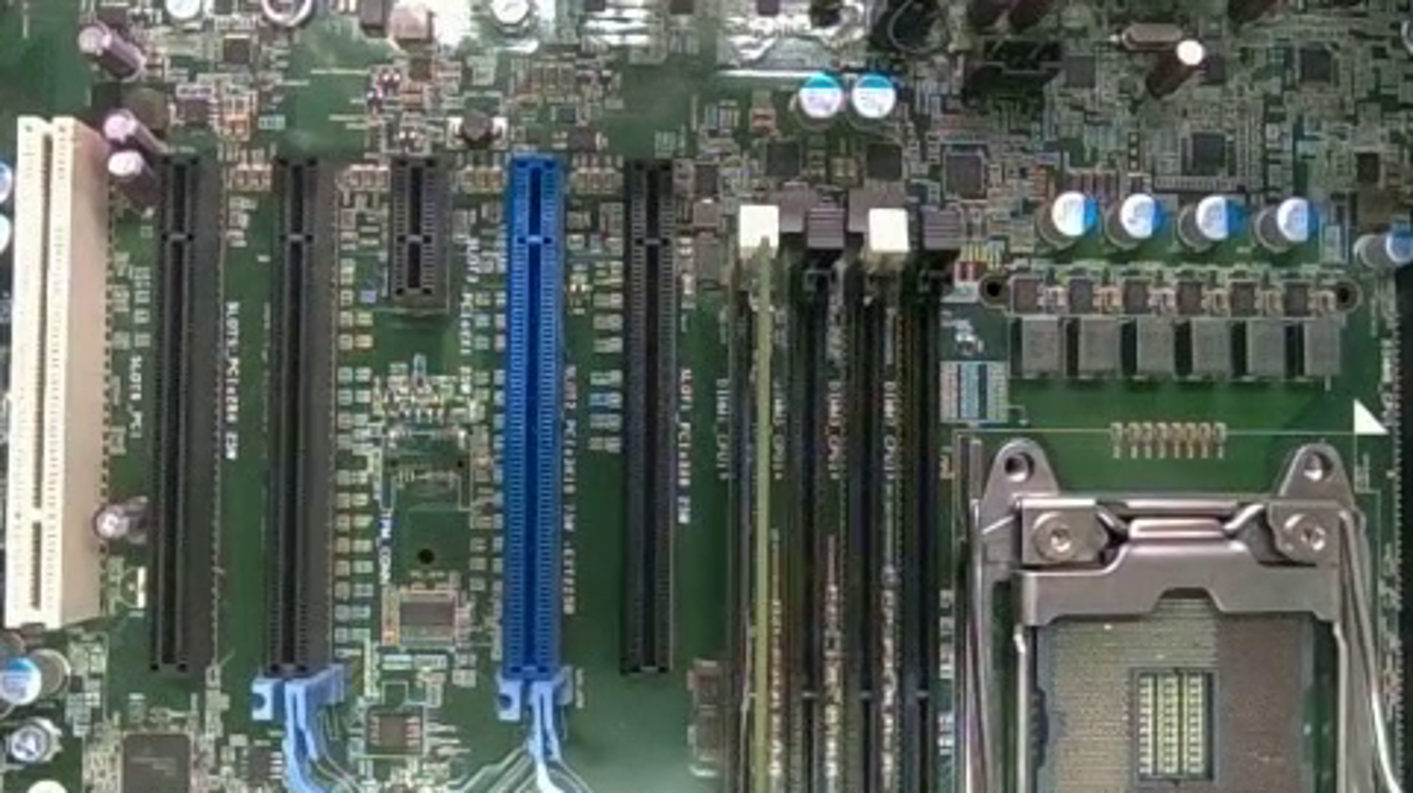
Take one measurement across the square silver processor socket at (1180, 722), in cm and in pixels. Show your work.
Real span ~ 7.7 cm
Edges: (960, 716), (1386, 728)
Span in the image = sqrt((1386 - 960)**2 + (728 - 716)**2) = 426 px
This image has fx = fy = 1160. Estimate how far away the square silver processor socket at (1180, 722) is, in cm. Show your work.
Distance from the camera = focal length * real span / span in the image = 1160 * 7.7 / 426 = 21.0 cm
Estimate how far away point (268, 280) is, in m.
0.207
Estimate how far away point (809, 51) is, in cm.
21.3
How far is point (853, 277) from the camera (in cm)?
20.6
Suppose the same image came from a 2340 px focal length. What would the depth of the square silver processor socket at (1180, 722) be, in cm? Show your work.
Distance from the camera = focal length * real span / span in the image = 2340 * 7.7 / 426 = 42.3 cm
